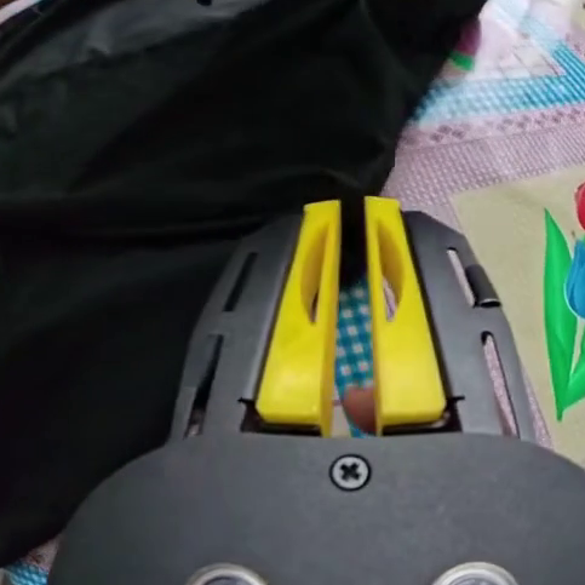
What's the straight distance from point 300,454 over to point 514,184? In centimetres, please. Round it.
Estimated: 22 centimetres.
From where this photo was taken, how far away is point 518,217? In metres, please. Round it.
About 0.18 metres.
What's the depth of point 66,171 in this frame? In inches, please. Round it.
9 inches from the camera.
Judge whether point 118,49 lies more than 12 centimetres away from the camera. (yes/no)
yes
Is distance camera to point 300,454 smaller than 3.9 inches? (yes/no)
yes
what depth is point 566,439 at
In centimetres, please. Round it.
I'd say 14 centimetres.
